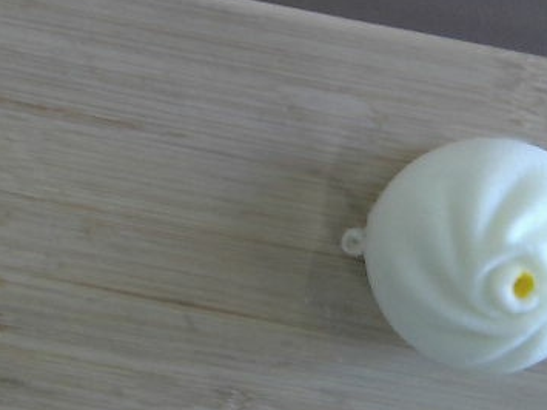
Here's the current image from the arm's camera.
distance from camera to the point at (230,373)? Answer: 21.1 cm
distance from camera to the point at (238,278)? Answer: 20.4 cm
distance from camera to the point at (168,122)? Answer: 19.3 cm
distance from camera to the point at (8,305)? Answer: 20.2 cm
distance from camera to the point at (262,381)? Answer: 21.2 cm
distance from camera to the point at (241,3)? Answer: 18.7 cm
